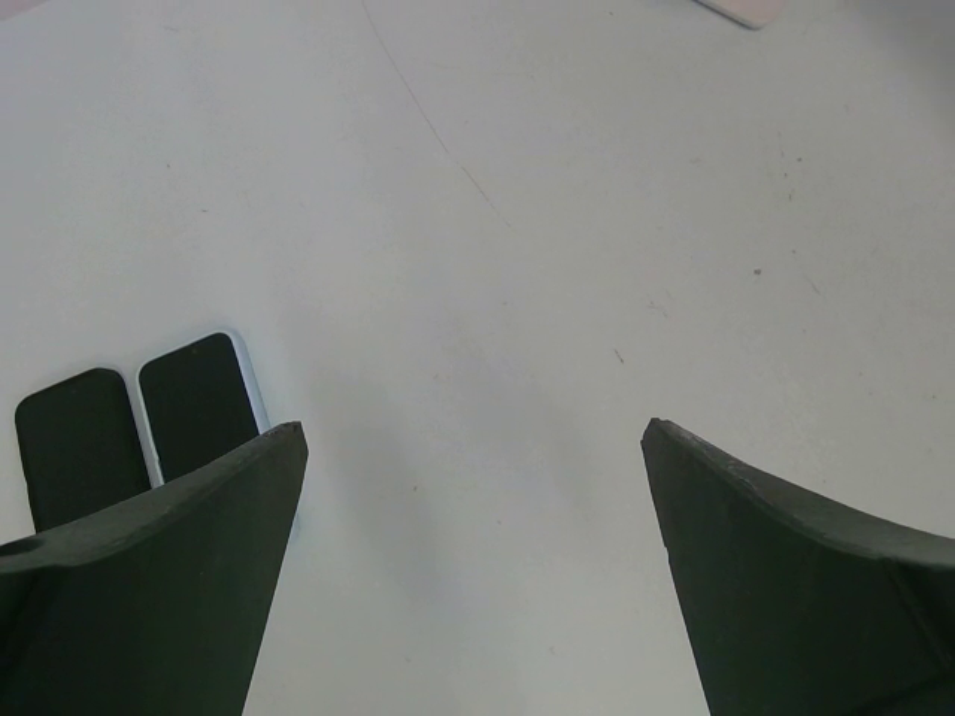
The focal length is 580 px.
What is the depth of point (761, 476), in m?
0.11
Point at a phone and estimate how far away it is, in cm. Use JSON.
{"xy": [78, 436], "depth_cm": 38.1}
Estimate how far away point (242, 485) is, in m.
0.11
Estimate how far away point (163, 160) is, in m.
0.43
